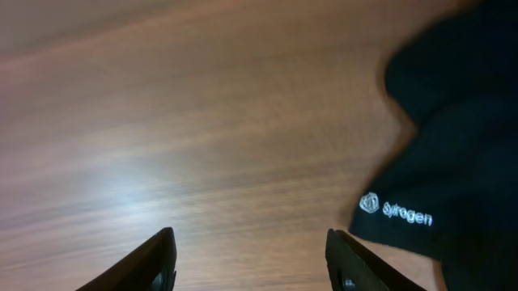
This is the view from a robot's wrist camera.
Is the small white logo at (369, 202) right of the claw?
Yep
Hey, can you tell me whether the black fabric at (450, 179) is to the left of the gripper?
Nope
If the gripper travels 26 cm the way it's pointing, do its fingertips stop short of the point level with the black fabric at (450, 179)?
Nope
